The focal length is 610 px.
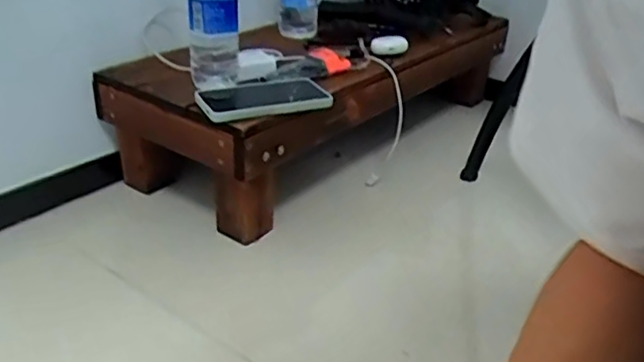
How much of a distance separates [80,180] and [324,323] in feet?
1.380

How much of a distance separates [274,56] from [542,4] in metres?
0.723

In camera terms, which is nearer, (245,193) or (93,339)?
(93,339)

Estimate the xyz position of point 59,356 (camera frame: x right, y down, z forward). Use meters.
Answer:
(-0.267, 0.180, 0.620)

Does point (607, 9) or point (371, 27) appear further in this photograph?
point (371, 27)

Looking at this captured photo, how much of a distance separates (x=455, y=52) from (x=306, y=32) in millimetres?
263

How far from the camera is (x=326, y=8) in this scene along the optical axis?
42.17 inches

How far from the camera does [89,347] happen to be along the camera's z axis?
640 mm

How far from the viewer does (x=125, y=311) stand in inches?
27.94

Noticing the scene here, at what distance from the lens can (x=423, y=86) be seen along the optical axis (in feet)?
3.288

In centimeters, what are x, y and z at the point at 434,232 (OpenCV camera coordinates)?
(19.3, 8.9, 104.6)

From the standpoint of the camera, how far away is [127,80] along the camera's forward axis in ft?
2.659

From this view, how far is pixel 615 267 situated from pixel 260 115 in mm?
464

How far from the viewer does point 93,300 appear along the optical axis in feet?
2.337

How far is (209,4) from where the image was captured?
28.77 inches

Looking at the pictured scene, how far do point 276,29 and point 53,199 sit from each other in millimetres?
491

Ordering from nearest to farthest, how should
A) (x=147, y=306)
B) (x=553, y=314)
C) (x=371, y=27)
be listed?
(x=553, y=314) → (x=147, y=306) → (x=371, y=27)

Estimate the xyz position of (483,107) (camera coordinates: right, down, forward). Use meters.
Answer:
(0.346, -0.158, 1.301)

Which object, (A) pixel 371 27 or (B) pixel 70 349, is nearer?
(B) pixel 70 349

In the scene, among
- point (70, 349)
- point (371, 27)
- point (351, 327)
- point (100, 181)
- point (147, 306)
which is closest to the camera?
point (70, 349)

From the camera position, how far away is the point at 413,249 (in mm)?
1030

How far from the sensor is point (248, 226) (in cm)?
79.1

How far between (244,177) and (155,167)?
9.86 inches
